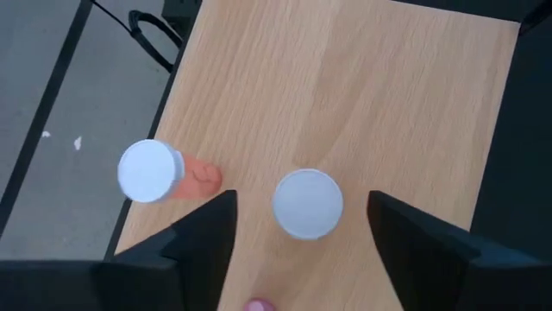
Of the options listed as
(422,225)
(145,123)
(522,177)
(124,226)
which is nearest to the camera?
(422,225)

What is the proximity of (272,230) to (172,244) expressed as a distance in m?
0.105

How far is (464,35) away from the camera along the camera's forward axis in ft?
0.534

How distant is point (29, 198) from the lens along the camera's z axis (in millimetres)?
1221

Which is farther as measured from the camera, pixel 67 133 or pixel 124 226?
pixel 67 133

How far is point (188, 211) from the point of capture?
0.573 ft

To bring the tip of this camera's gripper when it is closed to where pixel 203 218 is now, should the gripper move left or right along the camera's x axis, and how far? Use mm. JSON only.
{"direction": "left", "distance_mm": 32}

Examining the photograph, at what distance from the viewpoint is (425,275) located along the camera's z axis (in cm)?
7.1

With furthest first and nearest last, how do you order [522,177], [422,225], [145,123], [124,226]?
[145,123] → [124,226] → [522,177] → [422,225]

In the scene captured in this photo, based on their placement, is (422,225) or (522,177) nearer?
(422,225)

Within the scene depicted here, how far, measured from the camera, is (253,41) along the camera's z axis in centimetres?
18.3

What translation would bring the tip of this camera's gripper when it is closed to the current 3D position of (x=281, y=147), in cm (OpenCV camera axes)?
(-0.8, -2.6, 6.2)

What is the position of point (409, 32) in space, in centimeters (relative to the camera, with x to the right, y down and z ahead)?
(7.9, -7.6, 16.8)

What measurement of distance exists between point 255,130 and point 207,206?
9.3 cm

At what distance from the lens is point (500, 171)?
15.6 centimetres

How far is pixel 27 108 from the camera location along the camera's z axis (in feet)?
4.242

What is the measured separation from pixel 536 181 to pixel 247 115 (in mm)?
170

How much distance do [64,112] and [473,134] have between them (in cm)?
156.2

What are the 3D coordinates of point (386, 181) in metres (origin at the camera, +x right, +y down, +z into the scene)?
(0.062, 0.013, 0.160)

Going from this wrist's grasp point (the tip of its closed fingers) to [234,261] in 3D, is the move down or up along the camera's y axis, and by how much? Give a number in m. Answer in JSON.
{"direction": "down", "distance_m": 0.043}

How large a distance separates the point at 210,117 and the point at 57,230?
54.52 inches

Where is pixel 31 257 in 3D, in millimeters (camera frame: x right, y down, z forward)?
(-1050, 422, 1175)

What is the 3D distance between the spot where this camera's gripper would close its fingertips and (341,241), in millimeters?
63

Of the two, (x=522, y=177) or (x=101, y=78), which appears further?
(x=101, y=78)

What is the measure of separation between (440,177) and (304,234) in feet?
0.328

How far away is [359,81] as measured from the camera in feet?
0.554

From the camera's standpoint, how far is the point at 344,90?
6.68 inches
